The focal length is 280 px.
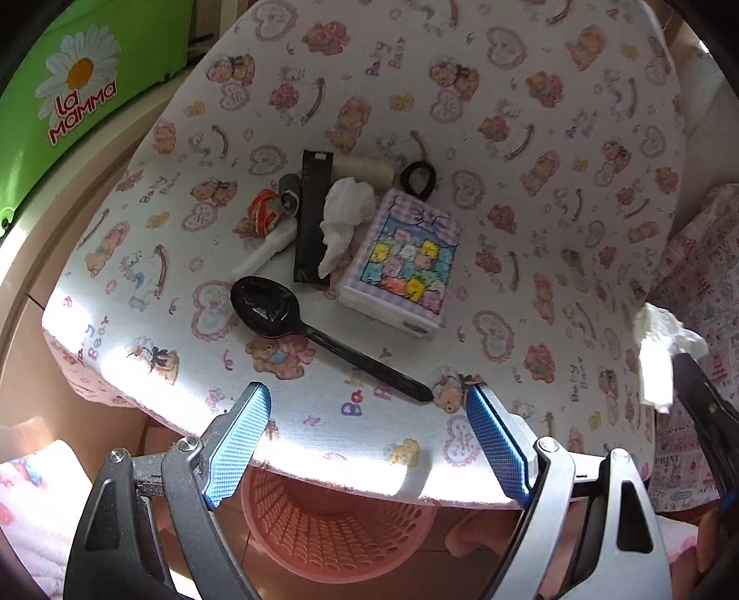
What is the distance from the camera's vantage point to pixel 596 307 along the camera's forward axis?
0.722 feet

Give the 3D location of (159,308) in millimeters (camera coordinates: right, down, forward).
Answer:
(-118, 0, 129)

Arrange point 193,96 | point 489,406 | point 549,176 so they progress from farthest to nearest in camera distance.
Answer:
point 549,176
point 193,96
point 489,406

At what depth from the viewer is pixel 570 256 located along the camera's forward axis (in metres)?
0.24

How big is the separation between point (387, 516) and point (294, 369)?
37.7 centimetres

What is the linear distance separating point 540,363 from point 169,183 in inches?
12.27

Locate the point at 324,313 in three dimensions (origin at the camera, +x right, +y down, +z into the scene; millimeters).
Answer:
(-23, 3, 152)

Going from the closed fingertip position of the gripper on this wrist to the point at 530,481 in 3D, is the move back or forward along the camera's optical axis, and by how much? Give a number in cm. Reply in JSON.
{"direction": "back", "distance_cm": 7.4}

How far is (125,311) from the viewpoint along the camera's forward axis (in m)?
0.12

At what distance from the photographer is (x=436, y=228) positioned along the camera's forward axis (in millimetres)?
155

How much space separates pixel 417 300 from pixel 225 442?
104mm

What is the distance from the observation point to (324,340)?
14.0cm

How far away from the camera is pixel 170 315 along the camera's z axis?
0.423 ft

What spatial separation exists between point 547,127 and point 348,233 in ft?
0.62

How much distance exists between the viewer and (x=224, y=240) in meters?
0.16

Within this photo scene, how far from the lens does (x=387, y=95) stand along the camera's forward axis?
171 millimetres

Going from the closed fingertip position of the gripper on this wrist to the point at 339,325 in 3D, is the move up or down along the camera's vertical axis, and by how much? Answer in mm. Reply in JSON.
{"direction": "up", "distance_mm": 26}

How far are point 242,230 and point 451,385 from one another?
15.8cm

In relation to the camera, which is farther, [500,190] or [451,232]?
[500,190]

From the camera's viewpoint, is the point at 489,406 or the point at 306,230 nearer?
the point at 489,406

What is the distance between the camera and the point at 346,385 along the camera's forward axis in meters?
0.14

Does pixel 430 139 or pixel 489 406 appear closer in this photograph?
pixel 489 406

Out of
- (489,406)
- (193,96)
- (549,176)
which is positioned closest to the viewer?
(489,406)

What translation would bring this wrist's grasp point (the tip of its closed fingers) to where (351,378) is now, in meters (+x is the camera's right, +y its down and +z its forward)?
(-0.008, 0.001, 0.009)

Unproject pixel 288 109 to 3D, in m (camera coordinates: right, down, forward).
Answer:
(-0.063, -0.159, 0.180)

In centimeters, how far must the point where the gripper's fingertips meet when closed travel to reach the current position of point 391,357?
2.5

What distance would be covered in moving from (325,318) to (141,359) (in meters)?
0.11
